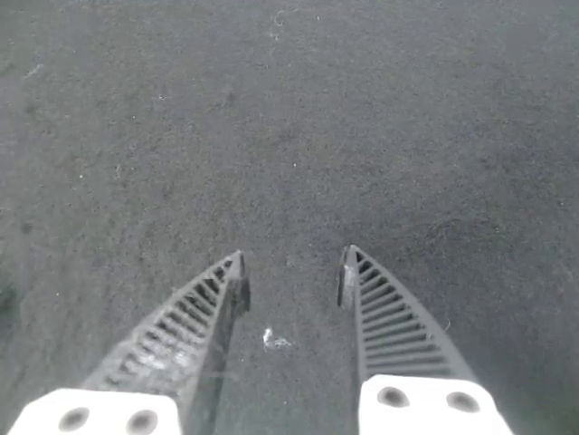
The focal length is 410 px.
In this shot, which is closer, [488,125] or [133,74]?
[488,125]

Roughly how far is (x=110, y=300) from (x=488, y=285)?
0.578 feet

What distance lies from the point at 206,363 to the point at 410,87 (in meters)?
0.19

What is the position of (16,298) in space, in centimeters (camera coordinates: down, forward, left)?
(4.5, 21.2, 13.8)

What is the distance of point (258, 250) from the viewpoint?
20.2 cm

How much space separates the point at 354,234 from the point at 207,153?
9.4 cm

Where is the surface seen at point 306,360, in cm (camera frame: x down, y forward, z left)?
(6.4, 17.8, -0.9)

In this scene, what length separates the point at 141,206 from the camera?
0.732 ft

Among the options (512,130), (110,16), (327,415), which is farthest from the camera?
(110,16)

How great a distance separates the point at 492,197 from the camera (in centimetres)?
19.4

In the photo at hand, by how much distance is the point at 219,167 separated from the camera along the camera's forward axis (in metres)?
0.23

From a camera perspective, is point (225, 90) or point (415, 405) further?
point (225, 90)

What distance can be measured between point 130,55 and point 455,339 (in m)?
0.25

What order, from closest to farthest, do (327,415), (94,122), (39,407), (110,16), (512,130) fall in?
(39,407), (327,415), (512,130), (94,122), (110,16)

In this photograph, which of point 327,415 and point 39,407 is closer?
point 39,407

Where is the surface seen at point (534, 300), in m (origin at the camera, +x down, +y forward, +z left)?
(0.037, 0.173, -0.105)

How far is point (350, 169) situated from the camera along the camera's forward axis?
0.694 ft

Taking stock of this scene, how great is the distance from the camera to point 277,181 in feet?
0.71

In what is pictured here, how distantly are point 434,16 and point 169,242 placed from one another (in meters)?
0.20

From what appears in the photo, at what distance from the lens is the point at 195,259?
0.20 meters

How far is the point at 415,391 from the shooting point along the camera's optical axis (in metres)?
0.08

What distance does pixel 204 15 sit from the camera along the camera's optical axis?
0.901ft

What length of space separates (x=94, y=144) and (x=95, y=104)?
0.03 meters
